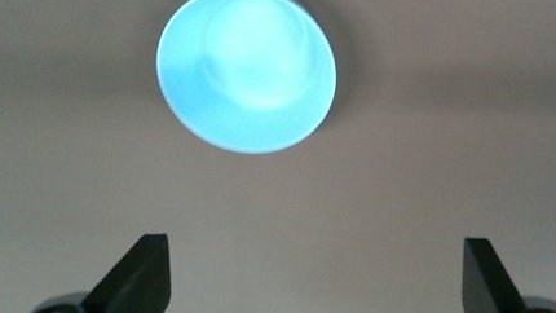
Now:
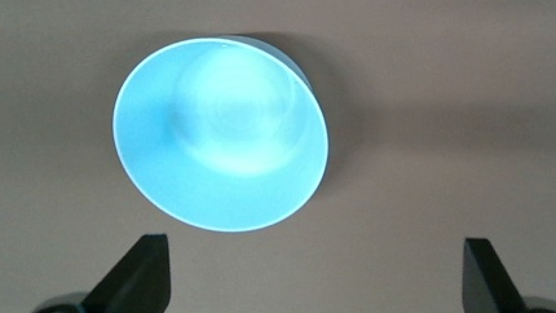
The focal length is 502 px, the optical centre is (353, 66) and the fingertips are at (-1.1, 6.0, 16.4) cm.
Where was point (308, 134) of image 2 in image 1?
[319, 72]
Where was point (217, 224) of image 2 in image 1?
[242, 144]
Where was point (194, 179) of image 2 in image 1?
[221, 108]
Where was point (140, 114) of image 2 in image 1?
[177, 53]
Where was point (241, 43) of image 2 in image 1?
out of view
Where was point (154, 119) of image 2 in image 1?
[188, 57]
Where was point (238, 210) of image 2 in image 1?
[259, 133]
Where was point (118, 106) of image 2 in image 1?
[160, 46]
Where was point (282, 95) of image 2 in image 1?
[298, 38]
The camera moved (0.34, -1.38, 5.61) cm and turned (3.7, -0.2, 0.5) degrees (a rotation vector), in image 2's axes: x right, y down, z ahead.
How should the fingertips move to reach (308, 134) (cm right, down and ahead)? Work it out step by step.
Match in image 1: (319, 72)
Lens distortion: small
With the camera's turn undone = (319, 72) rotated by (-3.7, 0.2, -0.5) degrees = (321, 105)
Parallax in y = 105 - 134 = -29 px
Pixels from centre = 105 - 66 = 39 px
Depth = (focal length * move down - pixels from centre * move ahead) / parallax = (502 * (-1.38) - 39 * 5.61) / (-29) = (-692.76 - 218.79) / (-29) = -911.55 / (-29) = 31.4 cm
Right of the camera = (x - centre x) * depth / focal length = (308 - 353) * 31.4 / 502 = -2.8 cm
Down from the camera = (y - centre y) * depth / focal length = (134 - 66) * 31.4 / 502 = 4.3 cm
From the fingertips = (right, down, depth) - fingertips = (-2.8, 4.3, 31.4) - (-1.1, 6.0, 16.4) = (-1.7, -1.7, 15.0) cm
Between the fingers? no
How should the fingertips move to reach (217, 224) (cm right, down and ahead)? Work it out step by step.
Match in image 1: (242, 144)
Lens distortion: small
With the camera's turn undone = (242, 144) rotated by (-3.7, 0.2, -0.5) degrees = (243, 178)
Parallax in y = 178 - 224 = -46 px
Pixels from centre = 178 - 66 = 112 px
Depth = (focal length * move down - pixels from centre * move ahead) / parallax = (502 * (-1.38) - 112 * 5.61) / (-46) = (-692.76 - 628.32) / (-46) = -1321.08 / (-46) = 28.7 cm
Right of the camera = (x - centre x) * depth / focal length = (217 - 353) * 28.7 / 502 = -7.8 cm
Down from the camera = (y - centre y) * depth / focal length = (224 - 66) * 28.7 / 502 = 9.0 cm
From the fingertips = (right, down, depth) - fingertips = (-7.8, 9.0, 28.7) - (-1.1, 6.0, 16.4) = (-6.7, 3.0, 12.3) cm
Between the fingers? no
